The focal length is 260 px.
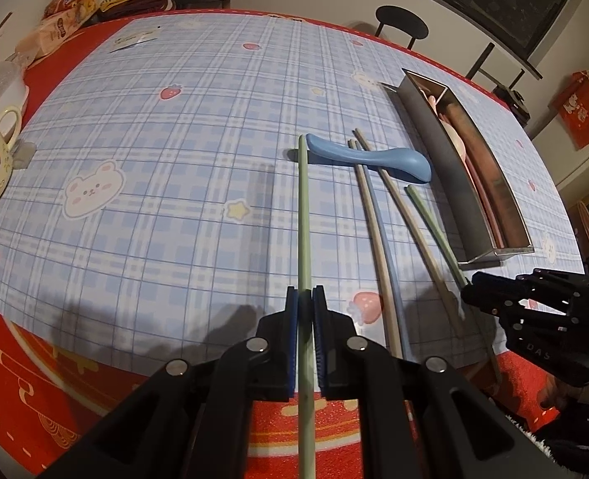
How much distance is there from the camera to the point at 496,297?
5.96 inches

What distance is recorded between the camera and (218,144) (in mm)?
210

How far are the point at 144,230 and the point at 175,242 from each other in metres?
0.028

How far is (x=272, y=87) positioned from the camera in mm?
260

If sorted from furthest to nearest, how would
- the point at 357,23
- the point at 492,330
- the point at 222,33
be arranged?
1. the point at 357,23
2. the point at 222,33
3. the point at 492,330

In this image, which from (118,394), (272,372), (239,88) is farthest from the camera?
(239,88)

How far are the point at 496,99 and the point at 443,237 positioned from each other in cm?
68.8

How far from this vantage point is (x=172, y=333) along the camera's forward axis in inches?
5.63

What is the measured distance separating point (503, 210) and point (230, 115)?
1.086ft

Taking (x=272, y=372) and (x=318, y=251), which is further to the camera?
(x=318, y=251)

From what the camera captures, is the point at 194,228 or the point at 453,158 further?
the point at 453,158

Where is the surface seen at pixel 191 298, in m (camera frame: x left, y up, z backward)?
(0.068, -0.039, -0.155)

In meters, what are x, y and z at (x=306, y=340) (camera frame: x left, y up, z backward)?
(-0.005, -0.044, -0.106)

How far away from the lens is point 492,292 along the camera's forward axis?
0.157 meters

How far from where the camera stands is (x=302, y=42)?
1.103 feet

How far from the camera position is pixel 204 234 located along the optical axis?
0.174m

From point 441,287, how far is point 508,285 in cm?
6.4

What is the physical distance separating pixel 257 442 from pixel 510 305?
0.202 metres

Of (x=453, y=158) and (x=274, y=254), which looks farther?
(x=453, y=158)

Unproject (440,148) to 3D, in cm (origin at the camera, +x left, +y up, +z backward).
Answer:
(-16.5, 10.2, -24.3)

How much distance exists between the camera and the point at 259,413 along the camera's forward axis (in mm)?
133

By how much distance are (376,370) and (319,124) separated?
240 mm

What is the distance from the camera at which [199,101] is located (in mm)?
229
